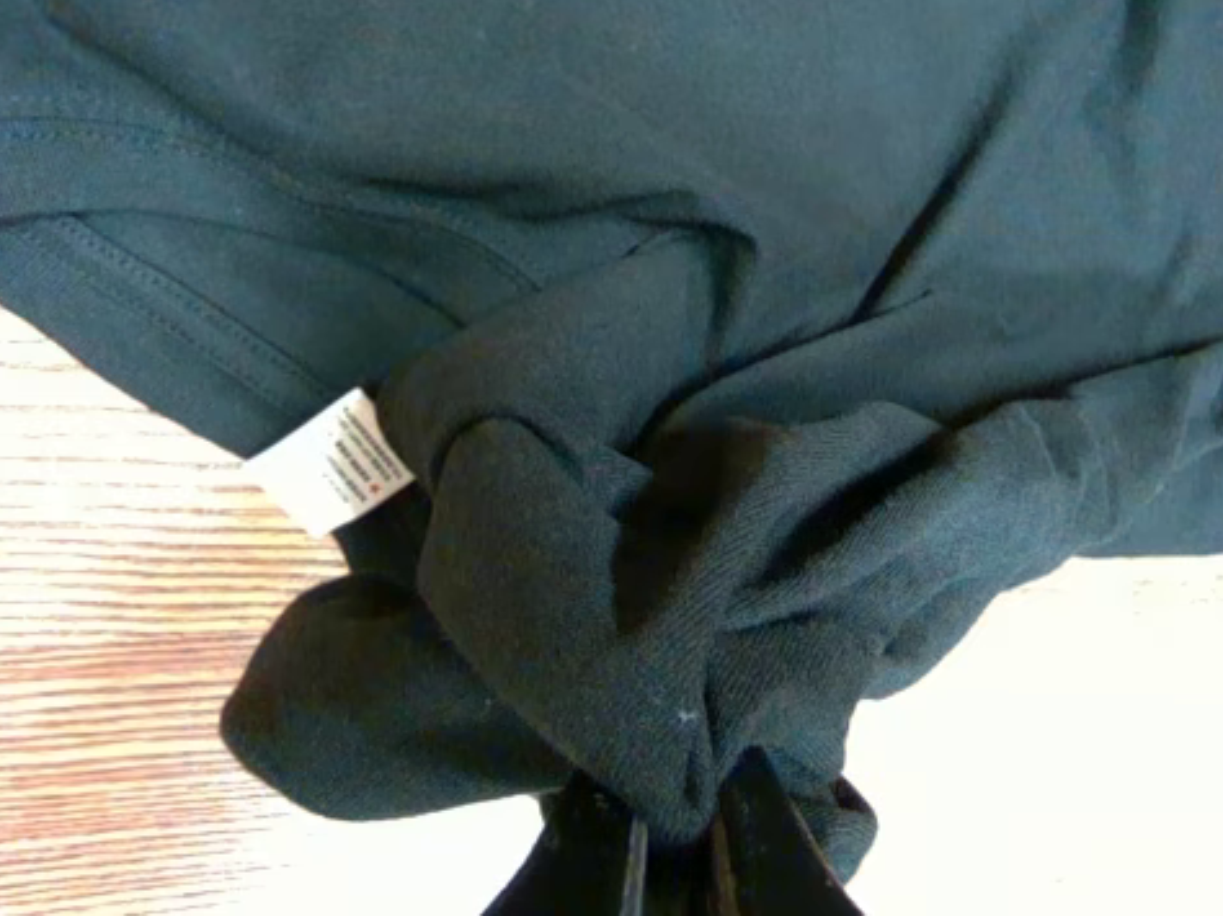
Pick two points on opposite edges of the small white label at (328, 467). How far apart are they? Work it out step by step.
True span ≈ 2.4 cm
Edge pixels: (303, 429), (360, 515)
Apparent span = √((360 - 303)² + (515 - 429)²) = 103 px
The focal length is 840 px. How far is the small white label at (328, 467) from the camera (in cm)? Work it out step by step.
Depth = focal length · true span / apparent span = 840 · 2.4 / 103 = 19.6 cm
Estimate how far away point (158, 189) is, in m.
0.173
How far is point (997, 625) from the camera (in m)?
0.272
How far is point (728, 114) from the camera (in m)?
0.201
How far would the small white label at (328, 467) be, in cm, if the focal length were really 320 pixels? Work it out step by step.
Depth = focal length · true span / apparent span = 320 · 2.4 / 103 = 7.5 cm
